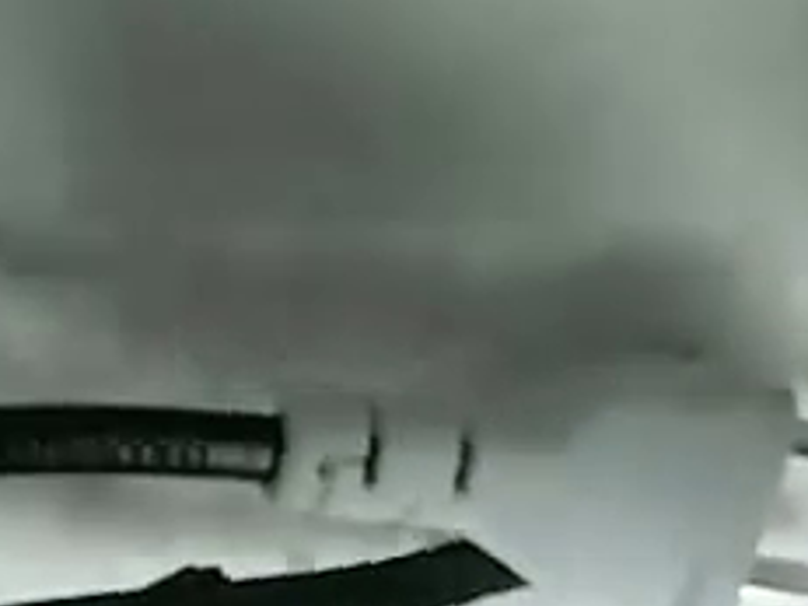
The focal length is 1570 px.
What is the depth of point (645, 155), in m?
0.121
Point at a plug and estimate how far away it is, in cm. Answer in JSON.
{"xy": [624, 502], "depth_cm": 12.4}
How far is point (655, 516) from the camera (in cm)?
12.4
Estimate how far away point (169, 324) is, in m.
0.120
